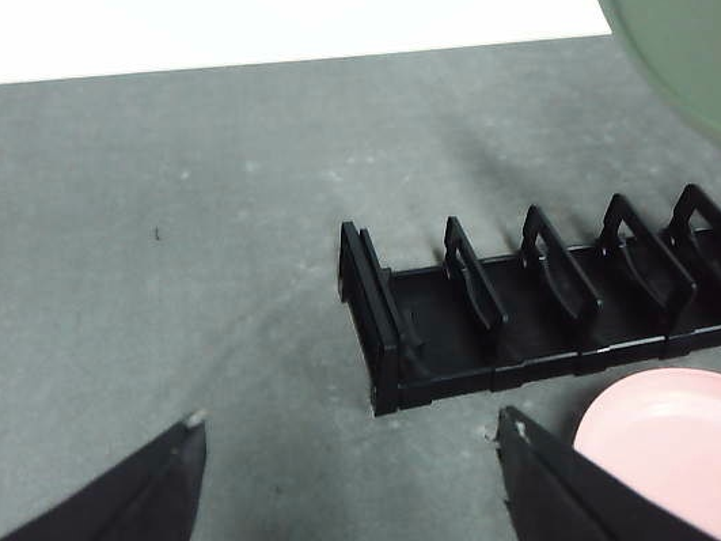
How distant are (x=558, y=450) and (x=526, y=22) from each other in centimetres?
81.4

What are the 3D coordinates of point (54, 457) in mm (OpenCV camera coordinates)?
(-199, 122, 399)

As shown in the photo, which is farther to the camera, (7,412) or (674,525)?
(7,412)

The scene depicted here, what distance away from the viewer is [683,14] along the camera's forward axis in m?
0.277

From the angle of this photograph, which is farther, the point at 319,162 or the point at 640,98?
the point at 640,98

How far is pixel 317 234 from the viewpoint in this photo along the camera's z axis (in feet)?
1.826

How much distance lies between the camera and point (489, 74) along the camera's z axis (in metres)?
0.763

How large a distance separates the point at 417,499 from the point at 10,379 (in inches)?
11.69

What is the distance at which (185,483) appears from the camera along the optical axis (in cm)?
10.8

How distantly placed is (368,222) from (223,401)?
221mm

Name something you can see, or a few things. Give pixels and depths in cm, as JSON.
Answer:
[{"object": "dark grey table", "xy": [114, 254], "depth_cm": 52.6}]

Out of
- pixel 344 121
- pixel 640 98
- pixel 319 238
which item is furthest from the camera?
pixel 640 98

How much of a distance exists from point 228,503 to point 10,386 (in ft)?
0.601

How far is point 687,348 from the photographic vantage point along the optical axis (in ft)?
1.567

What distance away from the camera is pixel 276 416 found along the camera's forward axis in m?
0.428

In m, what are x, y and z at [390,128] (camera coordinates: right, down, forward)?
(0.033, -0.155, 0.676)

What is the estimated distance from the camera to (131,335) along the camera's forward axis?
1.539ft

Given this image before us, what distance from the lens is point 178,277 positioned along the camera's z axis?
20.13 inches
